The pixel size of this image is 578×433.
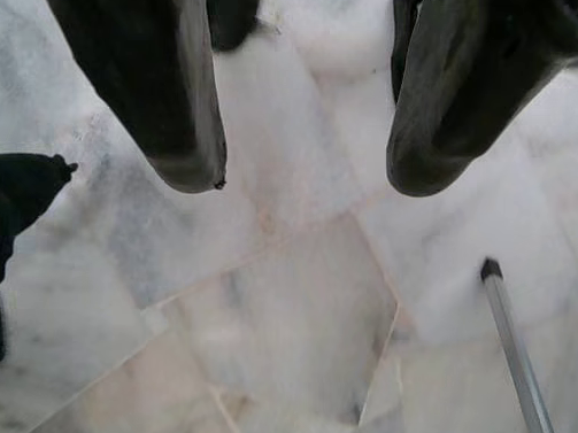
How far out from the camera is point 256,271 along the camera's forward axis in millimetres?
642

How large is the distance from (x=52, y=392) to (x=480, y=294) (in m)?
0.64

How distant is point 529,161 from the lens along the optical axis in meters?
0.67

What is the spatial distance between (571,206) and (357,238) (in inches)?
13.48

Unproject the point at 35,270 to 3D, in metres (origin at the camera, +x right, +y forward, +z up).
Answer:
(-0.336, 0.602, -0.072)

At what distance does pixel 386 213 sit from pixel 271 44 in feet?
0.92

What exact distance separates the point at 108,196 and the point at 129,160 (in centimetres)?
5.6

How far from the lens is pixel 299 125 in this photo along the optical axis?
62.0cm

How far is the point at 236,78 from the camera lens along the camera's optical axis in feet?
1.97

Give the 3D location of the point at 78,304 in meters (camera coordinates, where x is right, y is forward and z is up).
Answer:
(-0.285, 0.616, -0.120)

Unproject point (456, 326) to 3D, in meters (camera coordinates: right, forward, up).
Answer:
(0.258, 0.692, -0.169)

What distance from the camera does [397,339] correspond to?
2.242ft

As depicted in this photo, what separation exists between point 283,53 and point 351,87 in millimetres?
102

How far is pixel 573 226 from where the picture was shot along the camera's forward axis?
27.44 inches

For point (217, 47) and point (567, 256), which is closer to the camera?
point (217, 47)

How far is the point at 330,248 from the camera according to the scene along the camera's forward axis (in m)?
0.65

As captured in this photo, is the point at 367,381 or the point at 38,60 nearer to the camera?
the point at 38,60

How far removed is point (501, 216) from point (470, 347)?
20.9 centimetres

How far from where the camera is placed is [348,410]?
0.69 m

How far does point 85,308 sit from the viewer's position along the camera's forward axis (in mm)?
618
